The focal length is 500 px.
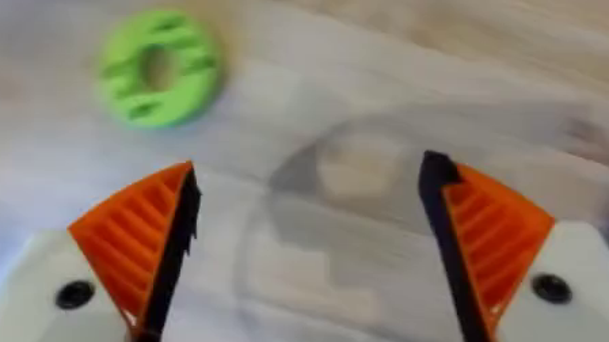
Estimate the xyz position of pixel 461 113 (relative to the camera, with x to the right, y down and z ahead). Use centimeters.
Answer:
(12.4, -4.5, 39.2)

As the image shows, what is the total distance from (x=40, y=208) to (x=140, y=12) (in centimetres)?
18.3

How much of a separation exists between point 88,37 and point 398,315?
34.2cm

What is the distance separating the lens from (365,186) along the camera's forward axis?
15.68 inches

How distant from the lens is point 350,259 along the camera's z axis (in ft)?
1.312

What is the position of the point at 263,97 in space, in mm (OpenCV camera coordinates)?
(-33, -60, 402)

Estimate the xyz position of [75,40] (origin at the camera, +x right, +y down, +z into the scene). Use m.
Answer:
(-0.191, -0.109, 0.412)

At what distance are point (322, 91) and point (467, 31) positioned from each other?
12.2cm

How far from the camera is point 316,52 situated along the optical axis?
0.399 m

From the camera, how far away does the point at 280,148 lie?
402 millimetres

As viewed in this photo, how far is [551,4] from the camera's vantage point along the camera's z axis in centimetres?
38.5

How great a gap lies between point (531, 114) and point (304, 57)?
18.3cm

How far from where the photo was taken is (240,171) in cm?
40.4

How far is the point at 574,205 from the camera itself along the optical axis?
38.8 cm

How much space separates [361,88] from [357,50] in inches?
1.20

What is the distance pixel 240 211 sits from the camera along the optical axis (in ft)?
1.327

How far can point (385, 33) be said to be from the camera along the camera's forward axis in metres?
0.395

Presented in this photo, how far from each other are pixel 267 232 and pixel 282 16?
0.175 meters
